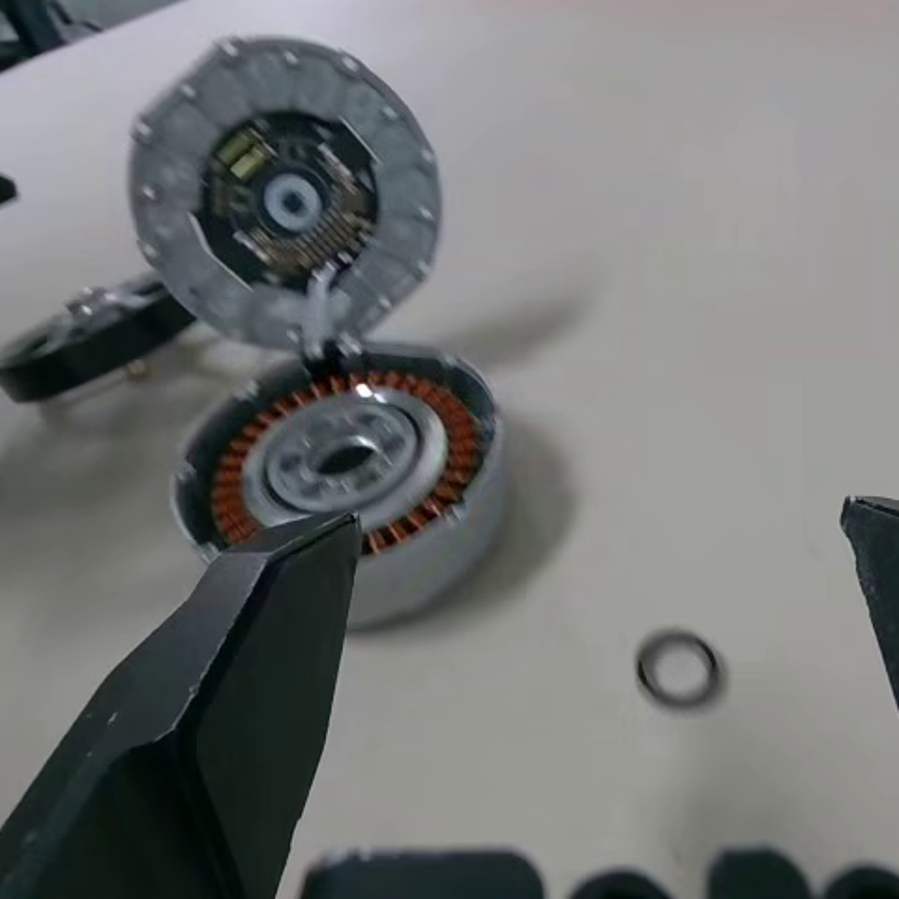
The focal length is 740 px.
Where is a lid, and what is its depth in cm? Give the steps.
Pixel: (287, 205)
Edge pixels: (177, 294), (394, 93)
Size in pixels = √((394 - 177)² + (294 - 93)²) = 296 px
Physical size ≈ 9.0 cm
Depth = focal length × physical size / size in pixels = 740 × 9.0 / 296 = 22.5 cm
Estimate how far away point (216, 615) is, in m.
0.07
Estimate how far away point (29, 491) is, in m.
0.24
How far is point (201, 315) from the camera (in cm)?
22.5
